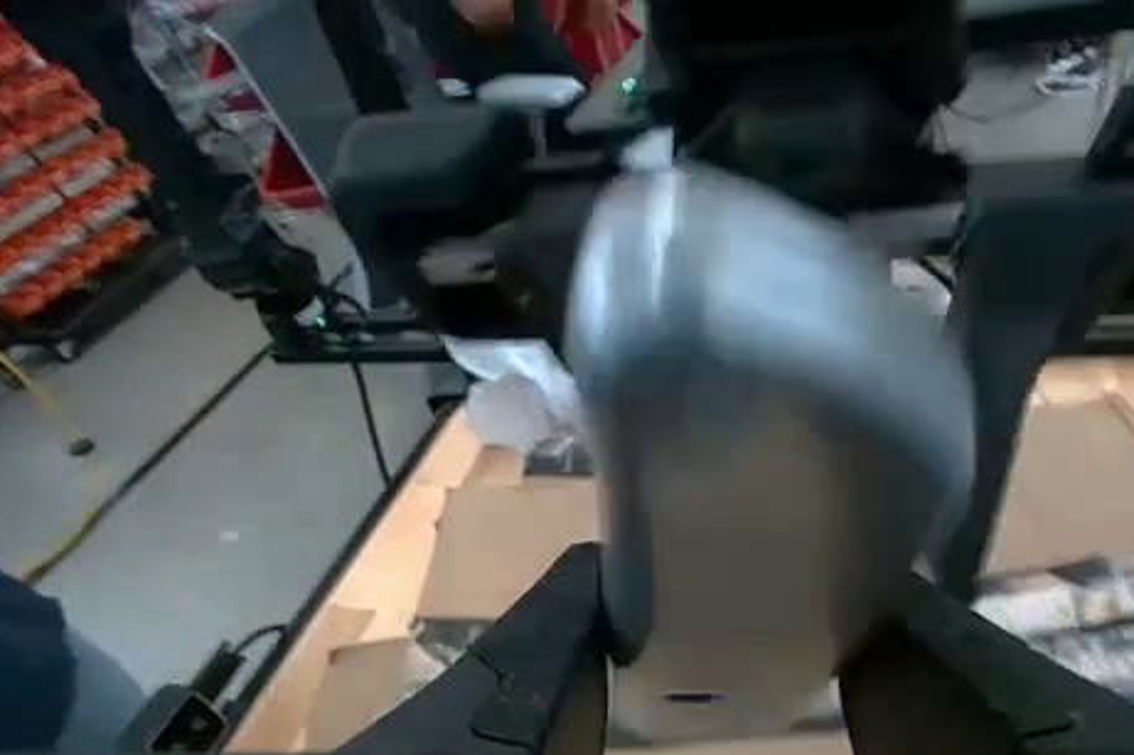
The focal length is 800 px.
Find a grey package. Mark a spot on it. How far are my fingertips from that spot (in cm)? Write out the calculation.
Where the fingertips would meet: at (724, 578), depth ≈ 10.9 cm
Grey package: at (712, 665), depth ≈ 9.4 cm
Ahead = object depth − fingertip depth = 9.4 − 10.9 = -1.5 cm
Right of the fingertips ≈ -0.3 cm
Down from the fingertips ≈ 0.8 cm
Distance = √(ahead² + right² + down²) = √((-1.5)² + (-0.3)² + 0.8²) = 1.7 cm
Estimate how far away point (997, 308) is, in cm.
14.7
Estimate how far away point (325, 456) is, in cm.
221.8
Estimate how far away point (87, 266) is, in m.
3.228
